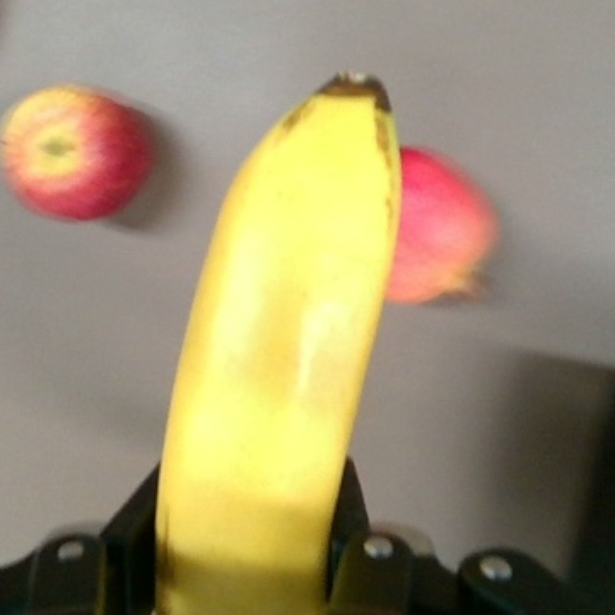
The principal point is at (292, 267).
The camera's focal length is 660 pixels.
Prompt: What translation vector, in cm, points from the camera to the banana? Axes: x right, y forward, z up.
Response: -0.2, 11.8, -1.2

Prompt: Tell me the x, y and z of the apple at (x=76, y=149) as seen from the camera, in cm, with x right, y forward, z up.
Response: -10.9, 33.4, 5.9

